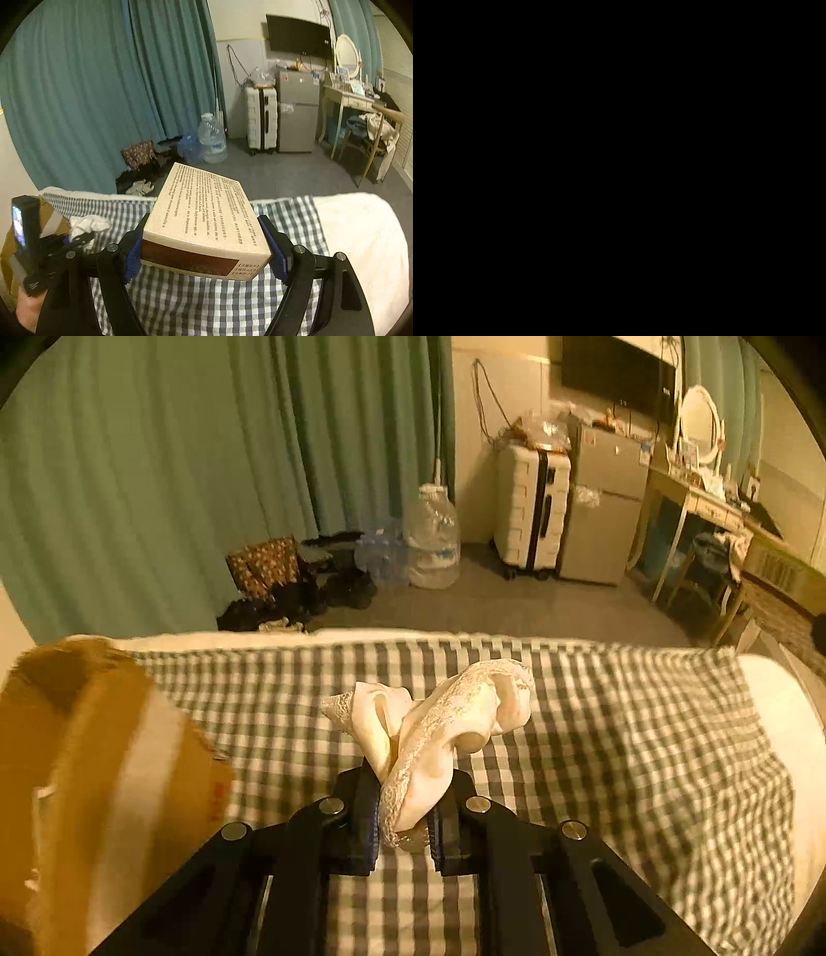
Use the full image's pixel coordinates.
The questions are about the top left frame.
Can you tell me which is farther away, the tan printed carton at 204,214 or the white cloth at 88,224? Reply in plain English. The white cloth, it's more distant.
Tell me: the bedspread at 180,297 or pixel 170,61, which is nearer the camera? Reply in plain English. The bedspread at 180,297 is closer.
Report the depth value at pixel 207,138. (Unit: m) Reply in plain English. It's 1.34 m away.
State how much farther from the camera pixel 282,127 is than pixel 101,206. (Unit: m) Reply in plain English. By about 0.92 m.
Say how far pixel 282,127 is from the bedspread at 180,297. (Unit: m) Reply in plain English. It's about 1.43 m.
Is pixel 116,111 further back in the scene than pixel 233,86? Reply YES or NO. NO.
